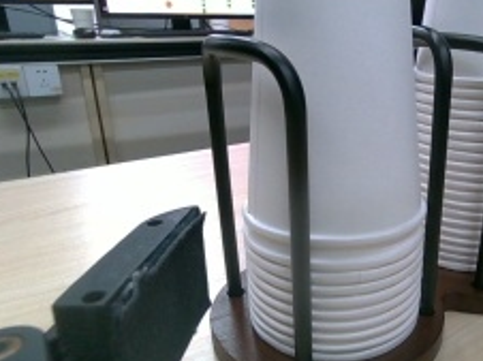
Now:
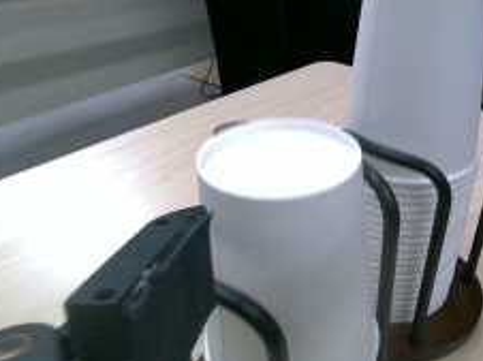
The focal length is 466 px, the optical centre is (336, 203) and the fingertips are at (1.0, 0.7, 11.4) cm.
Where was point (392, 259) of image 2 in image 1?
[444, 129]
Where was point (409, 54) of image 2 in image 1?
out of view
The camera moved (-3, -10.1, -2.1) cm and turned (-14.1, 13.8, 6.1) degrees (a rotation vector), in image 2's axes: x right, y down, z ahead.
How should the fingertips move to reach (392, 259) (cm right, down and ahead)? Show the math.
Same point in image 1: (444, 129)
Lens distortion: small
Corrected for the turn = (444, 129) rotated by (14.1, -13.8, -6.1) degrees = (318, 1)
Disparity in y = 1 - 259 = -258 px
Pixels from centre = 1 - 203 = -202 px
Depth = (focal length * move down - pixels from centre * move ahead) / disparity = (466 * (-10.1) - (-202) * (-2.1)) / (-258) = (-4706.6 - 424.2) / (-258) = -5130.8 / (-258) = 19.9 cm
Right of the camera = (x - centre x) * depth / focal length = (392 - 336) * 19.9 / 466 = 2.4 cm
Down from the camera = (y - centre y) * depth / focal length = (259 - 203) * 19.9 / 466 = 2.4 cm
From the fingertips = (right, down, depth) - fingertips = (2.4, 2.4, 19.9) - (1.0, 0.7, 11.4) = (1.4, 1.7, 8.5) cm
Would closing now pinch that exact spot? no
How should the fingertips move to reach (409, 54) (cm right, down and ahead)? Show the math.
Same point in image 1: out of view, so can't triangulate
Estimated depth: about 19.4 cm
Right of the camera = (x - centre x) * depth / focal length = (409 - 336) * 19.4 / 466 = 3.0 cm
Down from the camera = (y - centre y) * depth / focal length = (54 - 203) * 19.4 / 466 = -6.2 cm
From the fingertips = (right, down, depth) - fingertips = (3.0, -6.2, 19.4) - (1.0, 0.7, 11.4) = (2.0, -6.9, 8.0) cm
Would closing now pinch that exact spot? no
